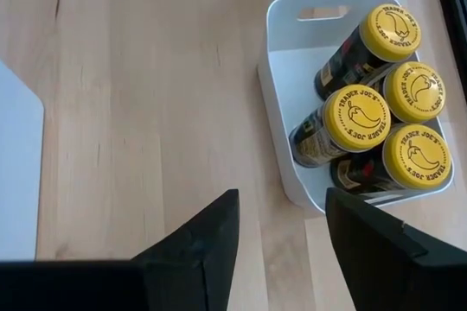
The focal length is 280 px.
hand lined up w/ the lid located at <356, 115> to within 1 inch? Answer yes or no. No.
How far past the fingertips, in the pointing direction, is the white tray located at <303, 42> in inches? 9.8 inches.
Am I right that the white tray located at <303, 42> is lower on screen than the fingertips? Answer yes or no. No.
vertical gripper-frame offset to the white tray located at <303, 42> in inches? Up: 2.5 inches.
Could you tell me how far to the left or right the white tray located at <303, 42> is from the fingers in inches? Right: 1.7 inches.
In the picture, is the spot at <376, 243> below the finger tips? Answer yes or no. Yes.
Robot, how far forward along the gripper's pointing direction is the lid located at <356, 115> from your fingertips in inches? 4.1 inches.
